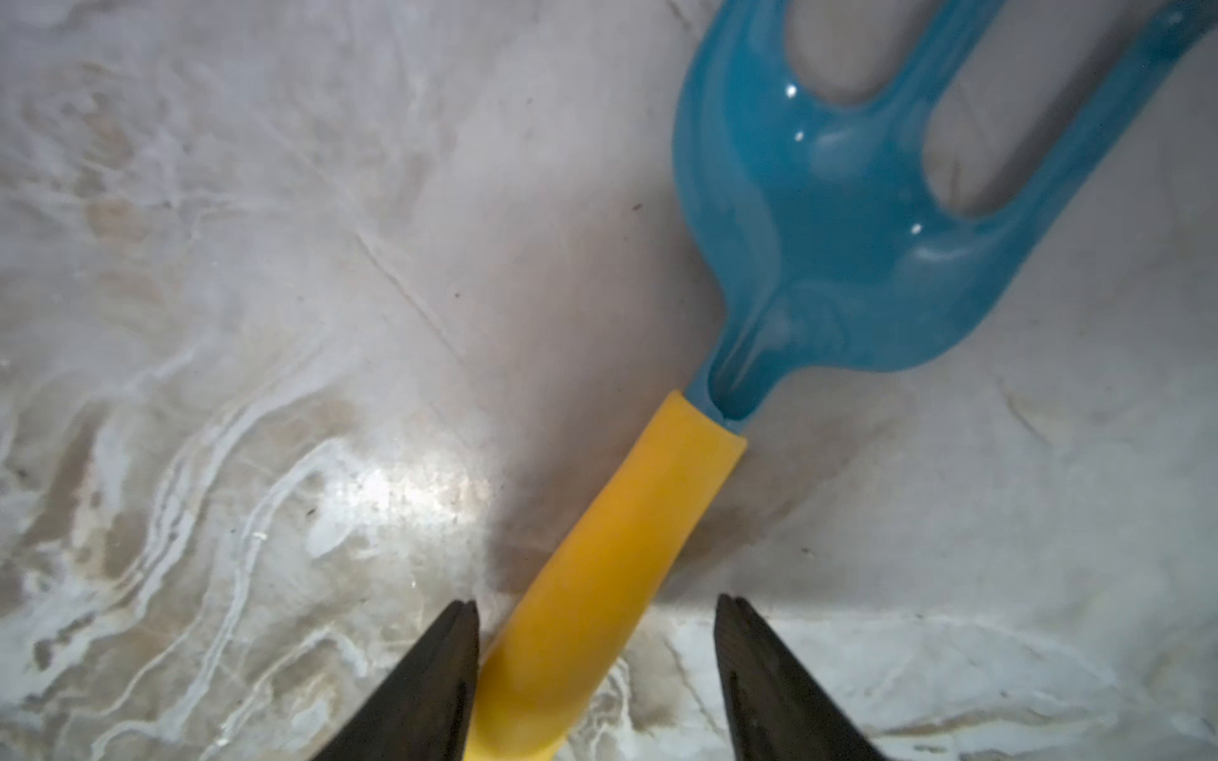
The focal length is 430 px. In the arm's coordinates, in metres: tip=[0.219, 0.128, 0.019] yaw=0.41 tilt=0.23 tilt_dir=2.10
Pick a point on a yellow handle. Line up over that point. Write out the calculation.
Yellow handle: pixel (613, 548)
Going straight down, the gripper lands at: (602, 621)
Gap right in the picture ≈ 0.002 m
Gap up in the picture ≈ 0.019 m
Picture right, in the arm's axes = (cos(yaw), sin(yaw)) = (cos(0.41), sin(0.41)) = (0.917, 0.399)
Picture up, in the arm's axes = (-sin(yaw), cos(yaw)) = (-0.399, 0.917)
Move = gap right * picture right + gap up * picture up = 0.002 * (0.917, 0.399) + 0.019 * (-0.399, 0.917) = (-0.006, 0.018) m
New position = tip + move = (0.219, 0.128) + (-0.006, 0.018) = (0.213, 0.146) m
Length of the move = sqrt((-0.006)^2 + 0.018^2) = 0.019 m
Lined up before the move (within 0.02 m)? 0.019 < 0.02, so yes
